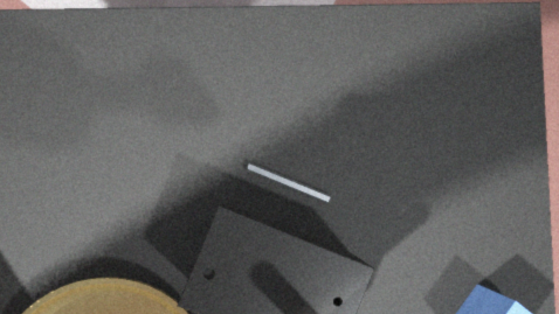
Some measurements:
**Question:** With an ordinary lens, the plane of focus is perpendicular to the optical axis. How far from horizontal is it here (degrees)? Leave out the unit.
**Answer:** 7

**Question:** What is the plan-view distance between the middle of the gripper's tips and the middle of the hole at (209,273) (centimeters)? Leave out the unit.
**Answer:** 3.5

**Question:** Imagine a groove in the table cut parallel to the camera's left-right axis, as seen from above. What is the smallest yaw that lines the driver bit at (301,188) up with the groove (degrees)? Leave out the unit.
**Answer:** 22

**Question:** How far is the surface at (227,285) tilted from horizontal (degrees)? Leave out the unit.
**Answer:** 0

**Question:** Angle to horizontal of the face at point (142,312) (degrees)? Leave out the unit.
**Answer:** 0

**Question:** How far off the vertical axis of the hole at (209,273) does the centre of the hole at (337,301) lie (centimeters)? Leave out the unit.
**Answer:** 7.9

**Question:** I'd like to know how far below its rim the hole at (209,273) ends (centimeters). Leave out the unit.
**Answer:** 0.3

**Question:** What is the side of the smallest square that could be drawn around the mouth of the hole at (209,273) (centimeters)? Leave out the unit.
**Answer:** 0.7

